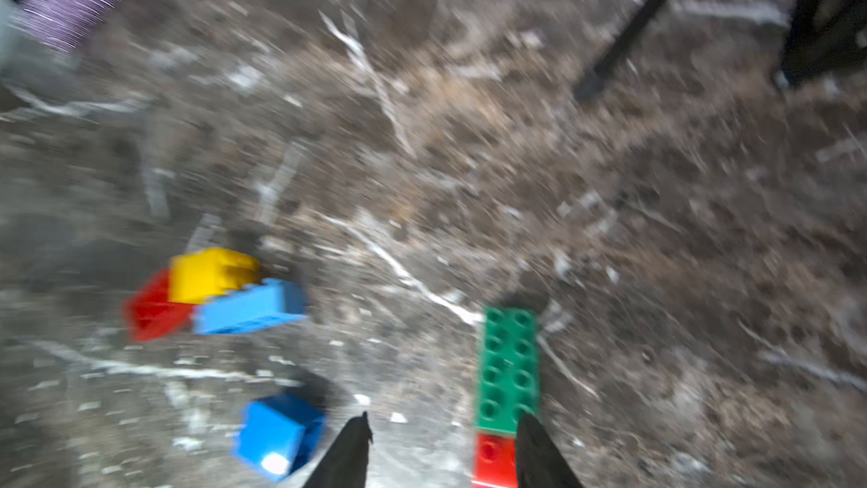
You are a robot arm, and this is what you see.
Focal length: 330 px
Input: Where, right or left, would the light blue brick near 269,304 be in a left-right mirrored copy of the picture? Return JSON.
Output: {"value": "right"}
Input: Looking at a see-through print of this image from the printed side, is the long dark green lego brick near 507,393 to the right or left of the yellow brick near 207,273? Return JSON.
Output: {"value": "right"}
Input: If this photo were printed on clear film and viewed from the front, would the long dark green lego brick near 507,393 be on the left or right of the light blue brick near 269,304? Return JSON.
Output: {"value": "right"}
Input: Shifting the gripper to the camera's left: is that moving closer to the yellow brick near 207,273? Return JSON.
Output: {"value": "yes"}
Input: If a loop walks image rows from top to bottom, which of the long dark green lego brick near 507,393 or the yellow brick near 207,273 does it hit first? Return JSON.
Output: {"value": "the yellow brick"}
